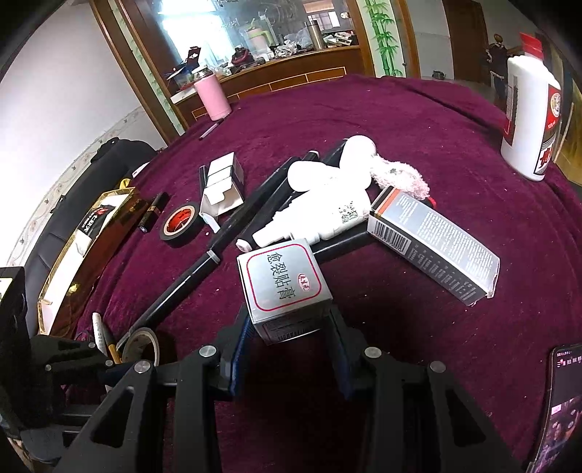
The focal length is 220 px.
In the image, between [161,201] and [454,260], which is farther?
[161,201]

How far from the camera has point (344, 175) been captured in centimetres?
17.7

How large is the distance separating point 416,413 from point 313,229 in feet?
0.389

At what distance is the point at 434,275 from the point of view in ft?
0.400

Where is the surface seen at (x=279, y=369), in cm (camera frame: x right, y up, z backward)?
(-0.5, -7.6, -12.8)

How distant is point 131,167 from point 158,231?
1278mm

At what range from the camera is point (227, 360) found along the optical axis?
74mm

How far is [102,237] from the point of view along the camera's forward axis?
0.821ft

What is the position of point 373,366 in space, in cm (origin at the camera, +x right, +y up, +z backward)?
(3.1, -4.2, -6.9)

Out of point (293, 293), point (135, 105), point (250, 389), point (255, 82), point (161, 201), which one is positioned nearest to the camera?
point (293, 293)

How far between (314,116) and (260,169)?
7.02 inches

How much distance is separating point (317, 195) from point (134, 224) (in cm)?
31.4

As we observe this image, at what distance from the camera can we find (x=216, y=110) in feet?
1.728

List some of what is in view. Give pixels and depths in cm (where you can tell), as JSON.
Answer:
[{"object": "gold box", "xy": [84, 247]}, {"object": "grey carton", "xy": [433, 244], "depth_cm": 11.0}, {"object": "tall white bottle", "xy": [529, 120]}, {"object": "pink tumbler", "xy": [212, 96], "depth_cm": 49.2}, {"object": "phone", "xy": [561, 407]}]

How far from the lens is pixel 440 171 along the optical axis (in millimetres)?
187

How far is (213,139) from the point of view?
437 mm

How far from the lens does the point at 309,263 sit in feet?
0.320

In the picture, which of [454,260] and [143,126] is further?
[143,126]
